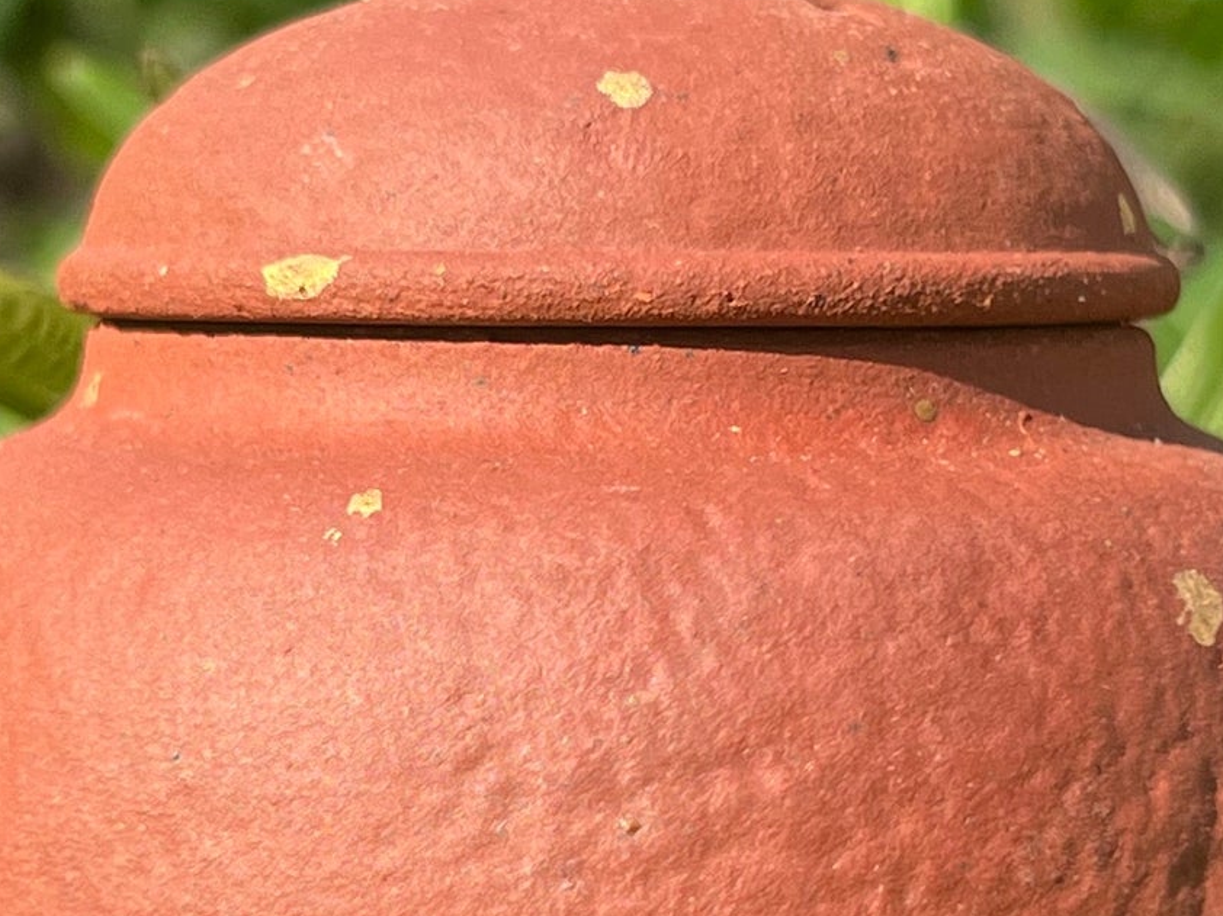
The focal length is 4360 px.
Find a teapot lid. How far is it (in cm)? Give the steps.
Location: (616, 125)
Endpoints: (134, 132), (1098, 132)
Span in pixels = 1098 - 134 = 964 px
True span ≈ 4.2 cm
Distance from the camera = focal length × true span / span in pixels = 4360 × 4.2 / 964 = 19.0 cm
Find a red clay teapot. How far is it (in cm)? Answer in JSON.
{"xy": [642, 838], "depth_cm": 17.6}
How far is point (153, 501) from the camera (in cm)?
18.7
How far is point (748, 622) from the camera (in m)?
0.18
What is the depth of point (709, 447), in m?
0.18
